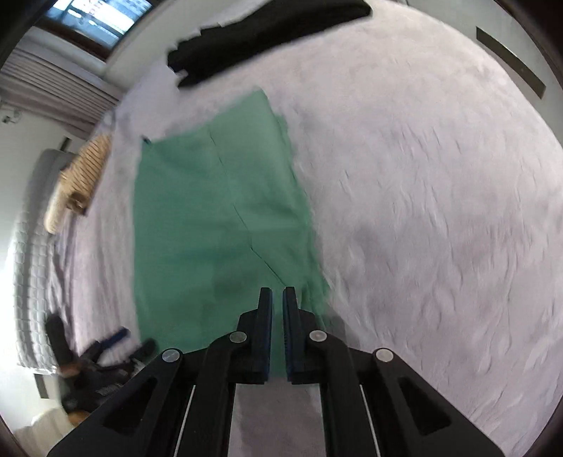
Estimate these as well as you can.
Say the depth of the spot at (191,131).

about 24.6 centimeters

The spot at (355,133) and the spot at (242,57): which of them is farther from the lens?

the spot at (242,57)

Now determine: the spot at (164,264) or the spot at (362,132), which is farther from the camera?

the spot at (164,264)

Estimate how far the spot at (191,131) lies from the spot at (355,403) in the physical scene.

about 30.1 centimeters

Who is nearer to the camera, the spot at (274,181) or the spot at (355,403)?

the spot at (355,403)

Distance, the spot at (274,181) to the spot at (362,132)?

about 9.6 centimeters

